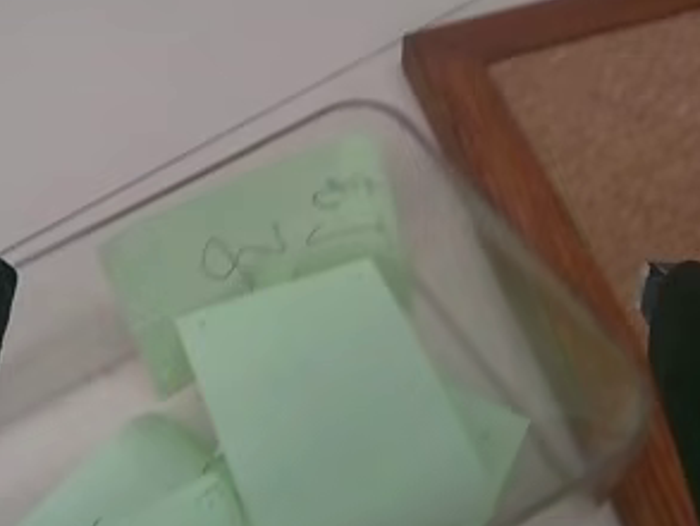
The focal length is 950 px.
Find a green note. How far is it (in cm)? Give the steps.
Position in the image: (316, 211)
Edges: (125, 319), (392, 203)
Span in pixels = sqrt((392 - 125)^2 + (319 - 203)^2) = 291 px
True span: about 6.5 cm
Distance = focal length * true span / span in pixels = 950 * 6.5 / 291 = 21.2 cm
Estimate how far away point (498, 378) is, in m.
0.228
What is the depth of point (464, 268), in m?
0.248
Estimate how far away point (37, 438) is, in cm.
21.8
